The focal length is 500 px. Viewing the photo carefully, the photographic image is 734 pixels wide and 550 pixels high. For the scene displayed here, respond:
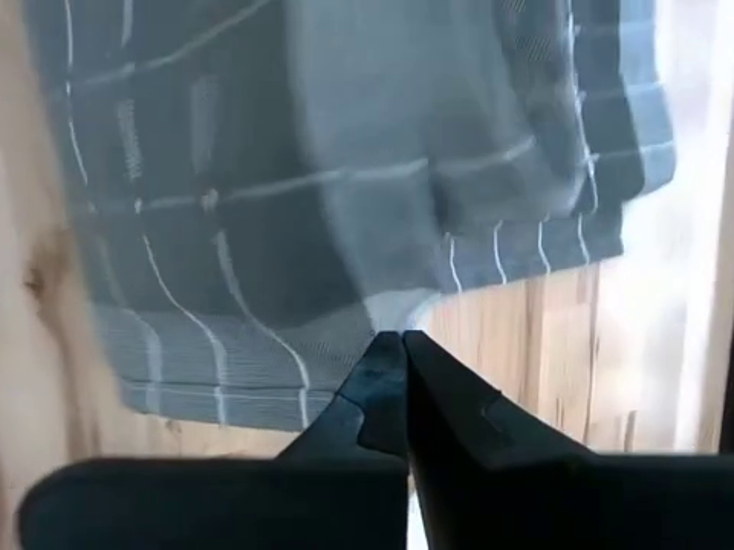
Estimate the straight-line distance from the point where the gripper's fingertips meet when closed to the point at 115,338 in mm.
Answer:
152

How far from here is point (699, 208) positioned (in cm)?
34.4

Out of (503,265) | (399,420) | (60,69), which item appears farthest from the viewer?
(503,265)

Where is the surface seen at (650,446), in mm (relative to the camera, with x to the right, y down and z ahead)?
(209, 127, 370)

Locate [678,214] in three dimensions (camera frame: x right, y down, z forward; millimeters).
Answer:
(208, -41, 337)

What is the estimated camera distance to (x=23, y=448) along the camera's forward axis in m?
0.203

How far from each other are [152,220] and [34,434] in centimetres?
10.4

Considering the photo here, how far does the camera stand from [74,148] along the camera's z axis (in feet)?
0.628

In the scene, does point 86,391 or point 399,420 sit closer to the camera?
point 399,420

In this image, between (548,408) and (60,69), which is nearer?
(60,69)

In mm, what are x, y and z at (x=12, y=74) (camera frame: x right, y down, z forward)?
(-132, -75, 179)

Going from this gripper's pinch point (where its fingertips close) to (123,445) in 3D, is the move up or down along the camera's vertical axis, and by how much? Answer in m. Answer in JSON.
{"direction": "down", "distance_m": 0.059}

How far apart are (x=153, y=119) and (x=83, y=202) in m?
0.044

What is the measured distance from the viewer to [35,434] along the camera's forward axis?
0.204m

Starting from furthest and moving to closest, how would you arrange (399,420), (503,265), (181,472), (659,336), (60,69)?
(659,336)
(503,265)
(60,69)
(399,420)
(181,472)

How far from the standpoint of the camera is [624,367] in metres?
0.343

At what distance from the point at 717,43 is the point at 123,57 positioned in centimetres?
35.2

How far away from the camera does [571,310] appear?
315 millimetres

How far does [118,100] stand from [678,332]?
0.377 meters

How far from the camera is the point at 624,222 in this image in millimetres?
318

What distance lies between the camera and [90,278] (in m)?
0.202

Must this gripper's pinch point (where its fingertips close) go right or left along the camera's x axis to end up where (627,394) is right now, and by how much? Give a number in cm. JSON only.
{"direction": "right", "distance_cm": 17.4}

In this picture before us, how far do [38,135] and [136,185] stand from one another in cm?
3.9

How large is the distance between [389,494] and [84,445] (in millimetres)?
226

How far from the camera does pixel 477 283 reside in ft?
0.917

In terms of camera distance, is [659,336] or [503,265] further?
[659,336]

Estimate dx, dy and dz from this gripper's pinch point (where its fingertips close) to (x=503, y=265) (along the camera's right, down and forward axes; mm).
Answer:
(69, -24, 172)
